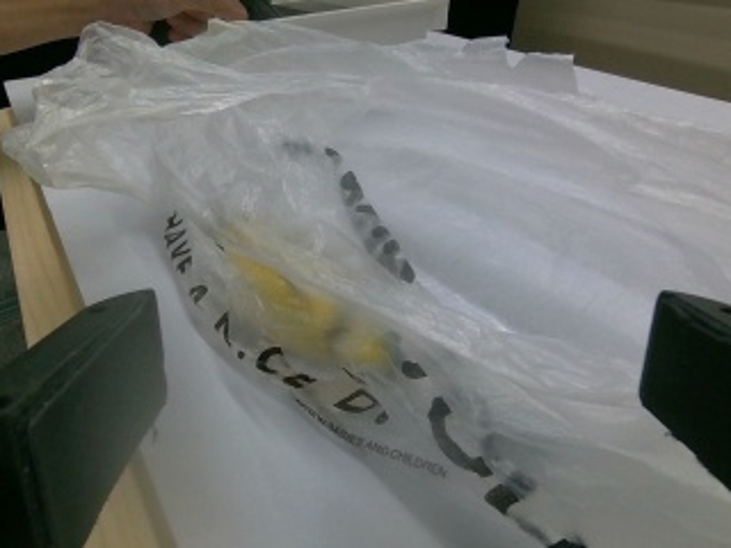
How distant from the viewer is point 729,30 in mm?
1245

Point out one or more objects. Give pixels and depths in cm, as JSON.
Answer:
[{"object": "bag", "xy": [421, 229], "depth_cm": 25.0}]

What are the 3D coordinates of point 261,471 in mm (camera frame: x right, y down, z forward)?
(-33, 62, 155)

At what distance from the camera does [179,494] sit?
14.8 cm

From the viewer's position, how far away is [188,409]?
17.4cm

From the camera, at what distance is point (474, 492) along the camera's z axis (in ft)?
0.48

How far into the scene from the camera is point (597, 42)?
149.3 cm

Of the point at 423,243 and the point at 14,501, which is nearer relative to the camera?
the point at 14,501

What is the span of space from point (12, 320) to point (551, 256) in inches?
56.36

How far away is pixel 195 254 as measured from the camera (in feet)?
0.74

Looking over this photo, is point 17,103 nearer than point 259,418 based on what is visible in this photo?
No

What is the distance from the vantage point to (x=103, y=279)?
235mm

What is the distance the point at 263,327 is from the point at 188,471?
0.06 meters

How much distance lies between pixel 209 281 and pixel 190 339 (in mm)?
26

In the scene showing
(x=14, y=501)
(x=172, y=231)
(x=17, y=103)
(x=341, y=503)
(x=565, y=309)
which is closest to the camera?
(x=14, y=501)

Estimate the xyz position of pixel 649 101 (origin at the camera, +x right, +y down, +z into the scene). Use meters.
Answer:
(0.241, -0.146, 0.423)

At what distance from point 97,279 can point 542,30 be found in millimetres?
1733

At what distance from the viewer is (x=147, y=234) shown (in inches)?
10.50
